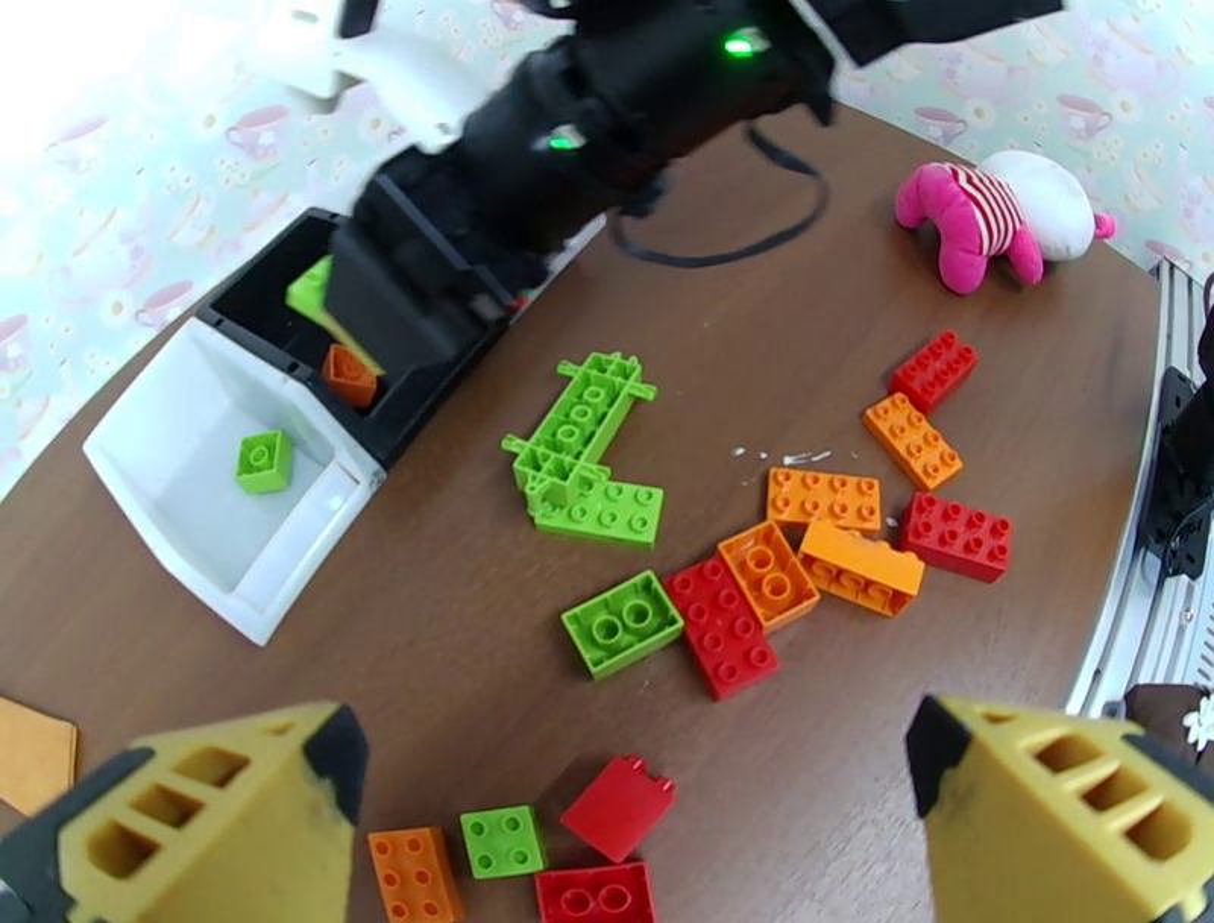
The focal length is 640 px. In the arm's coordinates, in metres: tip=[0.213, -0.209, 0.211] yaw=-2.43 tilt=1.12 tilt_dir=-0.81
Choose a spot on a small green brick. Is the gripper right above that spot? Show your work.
Small green brick: pixel (503, 841)
Spot straight below the gripper: (657, 811)
Offset right in the image ≈ -0.068 m
Offset up in the image ≈ -0.016 m
Image right, in the arm's axes = (cos(yaw), sin(yaw)) = (cos(-2.43), sin(-2.43)) = (-0.757, -0.653)
Image up, in the arm's axes = (-sin(yaw), cos(yaw)) = (0.653, -0.757)
Move = offset right × image right + offset up × image up = -0.068 × (-0.757, -0.653) + (-0.016) × (0.653, -0.757) = (0.041, 0.057) m
New position = tip + move = (0.213, -0.209) + (0.041, 0.057) = (0.254, -0.152) m
Length of the move = √(0.041² + 0.057²) = 0.070 m
Lined up (within 0.02 m)? 0.070 ≥ 0.02, so no
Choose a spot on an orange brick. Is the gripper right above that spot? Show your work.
Orange brick: pixel (410, 859)
Spot straight below the gripper: (657, 811)
Offset right in the image ≈ -0.111 m
Offset up in the image ≈ -0.030 m
Image right, in the arm's axes = (cos(yaw), sin(yaw)) = (cos(-2.43), sin(-2.43)) = (-0.757, -0.653)
Image up, in the arm's axes = (-sin(yaw), cos(yaw)) = (0.653, -0.757)
Move = offset right × image right + offset up × image up = -0.111 × (-0.757, -0.653) + (-0.030) × (0.653, -0.757) = (0.064, 0.095) m
New position = tip + move = (0.213, -0.209) + (0.064, 0.095) = (0.277, -0.114) m
Length of the move = √(0.064² + 0.095²) = 0.115 m
Lined up (within 0.02 m)? 0.115 ≥ 0.02, so no
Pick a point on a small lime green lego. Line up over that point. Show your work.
Small lime green lego: pixel (263, 469)
Spot straight below the gripper: (657, 811)
Offset right in the image ≈ -0.234 m
Offset up in the image ≈ 0.177 m
Image right, in the arm's axes = (cos(yaw), sin(yaw)) = (cos(-2.43), sin(-2.43)) = (-0.757, -0.653)
Image up, in the arm's axes = (-sin(yaw), cos(yaw)) = (0.653, -0.757)
Move = offset right × image right + offset up × image up = -0.234 × (-0.757, -0.653) + 0.177 × (0.653, -0.757) = (0.293, 0.019) m
New position = tip + move = (0.213, -0.209) + (0.293, 0.019) = (0.506, -0.190) m
Length of the move = √(0.293² + 0.019²) = 0.294 m
Lined up before the move (within 0.02 m)? 0.294 ≥ 0.02, so no
